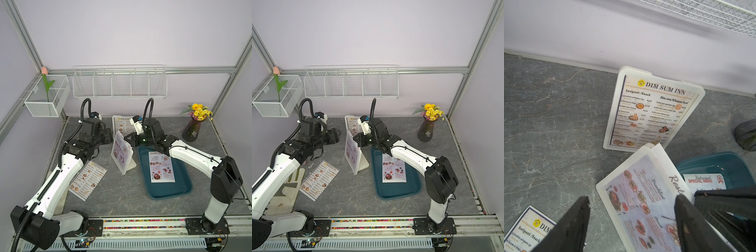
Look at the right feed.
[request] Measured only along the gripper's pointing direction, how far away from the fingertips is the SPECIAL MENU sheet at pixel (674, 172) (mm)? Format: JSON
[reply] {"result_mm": 59}
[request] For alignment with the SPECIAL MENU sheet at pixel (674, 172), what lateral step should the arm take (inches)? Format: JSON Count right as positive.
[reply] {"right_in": 2.0}
